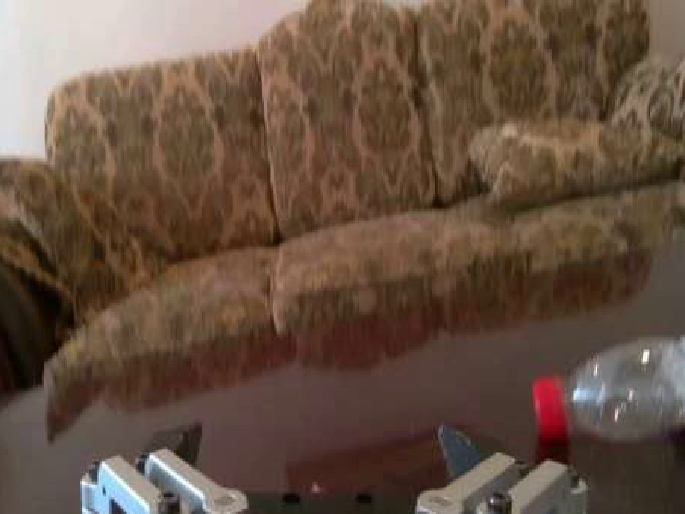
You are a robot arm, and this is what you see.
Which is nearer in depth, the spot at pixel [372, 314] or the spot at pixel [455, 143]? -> The spot at pixel [372, 314]
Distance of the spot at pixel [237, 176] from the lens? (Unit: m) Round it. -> 1.6m
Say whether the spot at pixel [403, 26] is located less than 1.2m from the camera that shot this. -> Nope
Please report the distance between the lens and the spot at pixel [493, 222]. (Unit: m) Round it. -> 1.3m
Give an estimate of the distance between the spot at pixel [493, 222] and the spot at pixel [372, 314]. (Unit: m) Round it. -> 0.7m
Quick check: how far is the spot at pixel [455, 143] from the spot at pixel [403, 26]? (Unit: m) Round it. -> 0.3m
